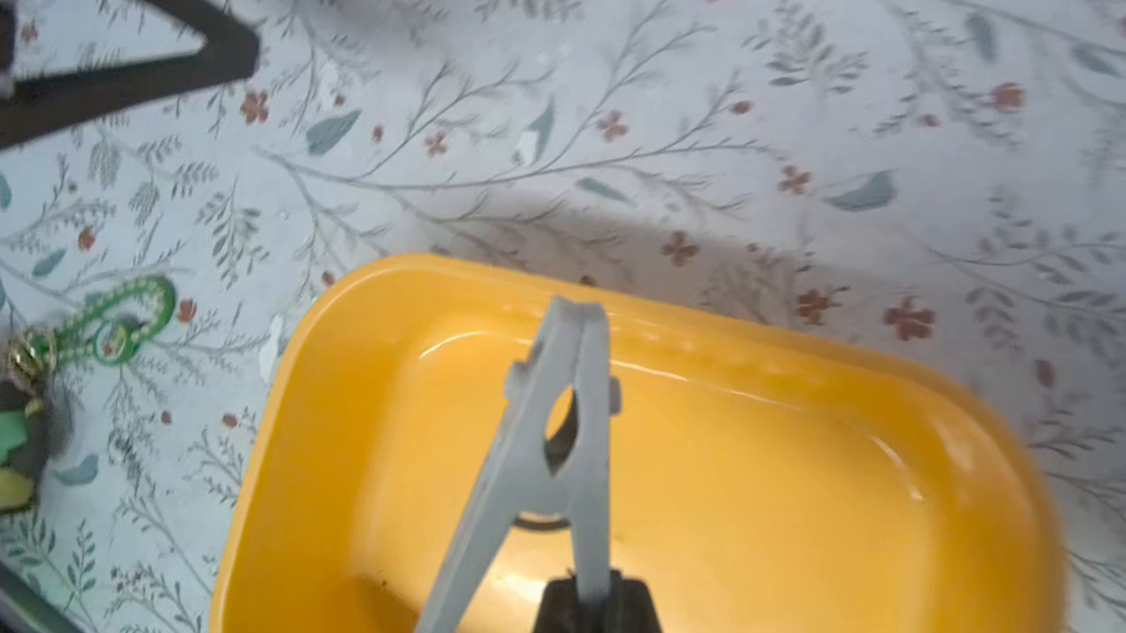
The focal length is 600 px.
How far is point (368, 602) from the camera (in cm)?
25.1
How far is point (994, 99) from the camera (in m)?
0.244
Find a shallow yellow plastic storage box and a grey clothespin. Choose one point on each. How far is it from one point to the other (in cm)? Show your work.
Shallow yellow plastic storage box: at (835, 520), depth ≈ 22.3 cm
Grey clothespin: at (545, 476), depth ≈ 8.7 cm
Gap in the image plane ≈ 11.3 cm
Depth gap = 22.3 - 8.7 = 13.6 cm
Straight-line distance = √(gap in the image plane² + depth gap²) = √(11.3² + 13.6²) = 17.7 cm
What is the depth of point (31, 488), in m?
0.294
